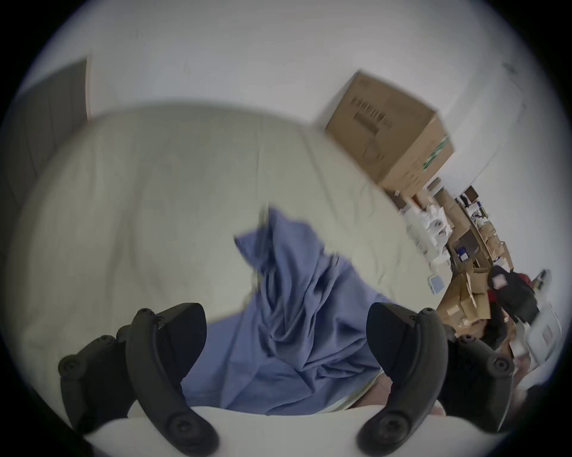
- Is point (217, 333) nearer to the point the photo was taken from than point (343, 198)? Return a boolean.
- true
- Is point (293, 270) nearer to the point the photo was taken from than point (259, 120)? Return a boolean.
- true
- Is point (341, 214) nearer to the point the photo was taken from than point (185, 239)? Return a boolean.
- false
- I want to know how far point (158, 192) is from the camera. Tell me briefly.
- I'd say 0.277 metres.
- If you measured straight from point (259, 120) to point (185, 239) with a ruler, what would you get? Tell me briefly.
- Around 0.666 metres, point to point.
